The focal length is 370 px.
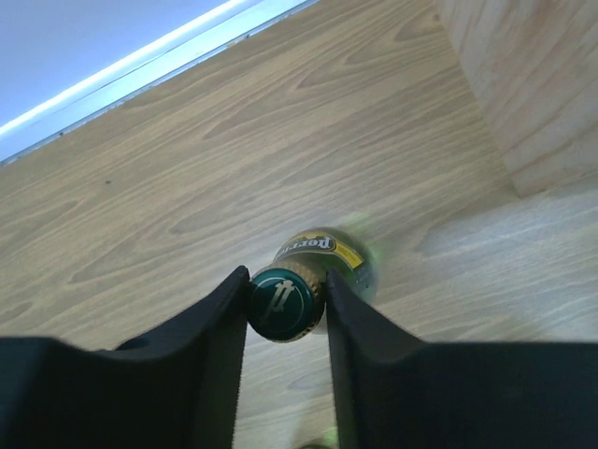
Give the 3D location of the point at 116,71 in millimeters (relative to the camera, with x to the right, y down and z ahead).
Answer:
(-187, -158, 365)

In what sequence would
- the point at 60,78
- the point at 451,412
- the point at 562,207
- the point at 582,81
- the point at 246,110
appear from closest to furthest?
the point at 451,412 → the point at 582,81 → the point at 562,207 → the point at 246,110 → the point at 60,78

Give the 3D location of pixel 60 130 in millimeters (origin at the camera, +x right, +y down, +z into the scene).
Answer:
(-251, -102, 376)

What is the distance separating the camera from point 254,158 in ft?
1.078

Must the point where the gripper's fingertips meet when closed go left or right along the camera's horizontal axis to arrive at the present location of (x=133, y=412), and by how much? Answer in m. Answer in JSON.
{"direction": "left", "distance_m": 0.018}

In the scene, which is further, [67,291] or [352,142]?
[67,291]

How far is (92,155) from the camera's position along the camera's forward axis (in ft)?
1.199

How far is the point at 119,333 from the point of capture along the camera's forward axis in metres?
0.348

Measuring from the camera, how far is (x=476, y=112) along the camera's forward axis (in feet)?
0.955

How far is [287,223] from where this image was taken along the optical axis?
319mm

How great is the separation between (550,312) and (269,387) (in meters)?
0.231

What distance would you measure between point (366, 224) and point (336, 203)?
31 mm

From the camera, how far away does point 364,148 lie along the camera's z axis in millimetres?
308

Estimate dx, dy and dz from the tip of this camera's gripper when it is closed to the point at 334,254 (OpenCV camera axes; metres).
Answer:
(0.023, -0.006, 0.036)

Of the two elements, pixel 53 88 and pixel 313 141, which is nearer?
pixel 313 141

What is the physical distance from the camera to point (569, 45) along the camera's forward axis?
0.168m

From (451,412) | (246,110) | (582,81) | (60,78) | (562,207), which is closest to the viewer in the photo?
(451,412)

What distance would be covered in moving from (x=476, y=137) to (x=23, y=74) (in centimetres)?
41.1

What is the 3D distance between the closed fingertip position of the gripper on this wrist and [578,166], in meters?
0.169

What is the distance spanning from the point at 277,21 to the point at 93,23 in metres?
0.161

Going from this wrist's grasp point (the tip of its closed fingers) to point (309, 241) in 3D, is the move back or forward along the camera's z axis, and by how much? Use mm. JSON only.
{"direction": "forward", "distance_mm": 43}

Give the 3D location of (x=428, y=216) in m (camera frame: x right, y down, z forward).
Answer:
(0.102, -0.010, 0.295)

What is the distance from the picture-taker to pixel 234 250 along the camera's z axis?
328 millimetres

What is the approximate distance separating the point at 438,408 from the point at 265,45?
0.353m

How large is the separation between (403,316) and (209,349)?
24.0cm

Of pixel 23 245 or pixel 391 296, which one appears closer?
pixel 391 296

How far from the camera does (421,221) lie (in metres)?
0.296
